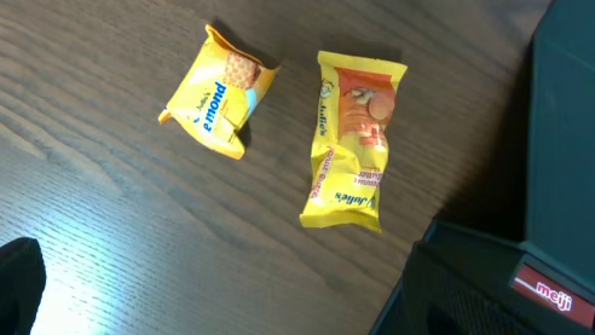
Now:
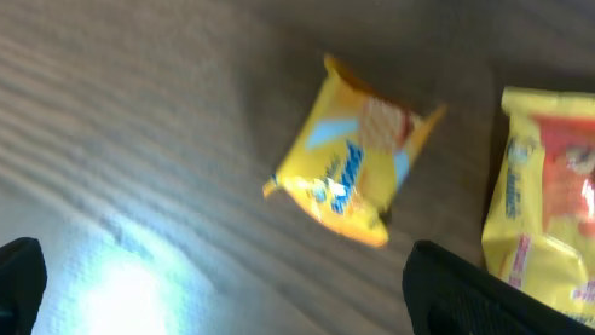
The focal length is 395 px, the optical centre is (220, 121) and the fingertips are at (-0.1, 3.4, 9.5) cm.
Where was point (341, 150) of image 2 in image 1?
[211, 86]
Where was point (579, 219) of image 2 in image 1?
[360, 134]
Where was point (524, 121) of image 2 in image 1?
[329, 71]
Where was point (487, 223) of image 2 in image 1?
[313, 143]
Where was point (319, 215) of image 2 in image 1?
[196, 134]
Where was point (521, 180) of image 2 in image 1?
[326, 109]
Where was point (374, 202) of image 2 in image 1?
[231, 123]
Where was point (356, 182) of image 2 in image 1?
[219, 108]
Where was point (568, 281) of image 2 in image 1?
[350, 172]
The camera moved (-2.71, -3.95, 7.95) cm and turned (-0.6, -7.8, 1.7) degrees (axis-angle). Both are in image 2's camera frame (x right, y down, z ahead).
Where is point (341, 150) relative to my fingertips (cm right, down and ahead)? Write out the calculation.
Match in image 1: (211, 86)
Lens distortion: small
Corrected for the turn = (211, 86) rotated by (0.6, 7.8, -1.7) degrees = (264, 81)
Disparity in x = 264 - 341 = -77 px
Pixels from centre = 264 - 220 = 44 px
Depth = (focal length × move right - pixels from centre × move ahead) / disparity = (395 × (-2.71) - 44 × 7.95) / (-77) = (-1070.45 - 349.8) / (-77) = -1420.25 / (-77) = 18.4 cm
Right of the camera = (x - centre x) × depth / focal length = (341 - 220) × 18.4 / 395 = 5.6 cm
Down from the camera = (y - centre y) × depth / focal length = (150 - 121) × 18.4 / 395 = 1.4 cm
Offset = (right, down, depth) - fingertips = (5.6, 1.4, 18.4) - (-0.1, 3.4, 9.5) = (5.7, -2.0, 8.9) cm
Would closing now pinch that exact spot? no
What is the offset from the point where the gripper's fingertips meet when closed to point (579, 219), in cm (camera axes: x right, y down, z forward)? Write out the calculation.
Match in image 1: (360, 134)
Lens distortion: small
Corrected for the turn = (360, 134) rotated by (0.6, 7.8, -1.7) degrees = (424, 125)
Disparity in x = 424 - 579 = -155 px
Pixels from centre = 424 - 220 = 204 px
Depth = (focal length × move right - pixels from centre × move ahead) / disparity = (395 × (-2.71) - 204 × 7.95) / (-155) = (-1070.45 - 1621.8) / (-155) = -2692.25 / (-155) = 17.4 cm
Right of the camera ≈ 16.1 cm
Down from the camera ≈ 4.4 cm
Offset = (right, down, depth) - fingertips = (16.1, 4.4, 17.4) - (-0.1, 3.4, 9.5) = (16.2, 1.0, 7.9) cm
Would closing now pinch that exact spot? no
